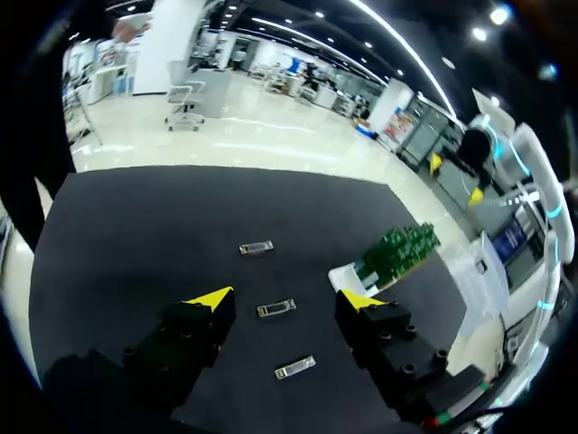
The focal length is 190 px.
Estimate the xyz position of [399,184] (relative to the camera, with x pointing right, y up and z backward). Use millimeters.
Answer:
(2215, 716, -3378)

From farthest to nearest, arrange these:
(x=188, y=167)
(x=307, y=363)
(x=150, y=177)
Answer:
(x=188, y=167), (x=150, y=177), (x=307, y=363)

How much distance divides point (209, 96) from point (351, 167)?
8.024 feet

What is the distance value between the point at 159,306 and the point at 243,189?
0.960 feet

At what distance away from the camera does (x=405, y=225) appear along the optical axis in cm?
61.8

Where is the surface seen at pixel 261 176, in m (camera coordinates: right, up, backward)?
(-0.073, 0.108, -0.462)

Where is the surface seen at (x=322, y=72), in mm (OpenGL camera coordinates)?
(1091, 5015, -4989)

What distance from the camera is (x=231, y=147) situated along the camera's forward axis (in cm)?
201.3

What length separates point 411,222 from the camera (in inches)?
25.88

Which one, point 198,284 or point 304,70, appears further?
point 304,70

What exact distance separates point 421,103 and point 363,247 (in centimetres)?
683.3

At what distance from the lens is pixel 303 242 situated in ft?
1.225

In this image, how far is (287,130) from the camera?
117.79 inches

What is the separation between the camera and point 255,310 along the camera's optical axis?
0.819 ft

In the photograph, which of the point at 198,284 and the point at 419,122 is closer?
the point at 198,284

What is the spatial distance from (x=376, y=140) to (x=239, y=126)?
4.827 m

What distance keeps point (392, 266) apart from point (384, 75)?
7088 mm

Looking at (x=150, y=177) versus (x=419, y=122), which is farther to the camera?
(x=419, y=122)

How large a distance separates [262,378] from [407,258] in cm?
26.1

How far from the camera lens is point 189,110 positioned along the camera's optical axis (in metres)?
2.047

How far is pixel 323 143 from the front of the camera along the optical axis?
10.469 ft

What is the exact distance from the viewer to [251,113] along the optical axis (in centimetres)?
303.0

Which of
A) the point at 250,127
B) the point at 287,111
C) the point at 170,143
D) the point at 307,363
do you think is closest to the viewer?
the point at 307,363
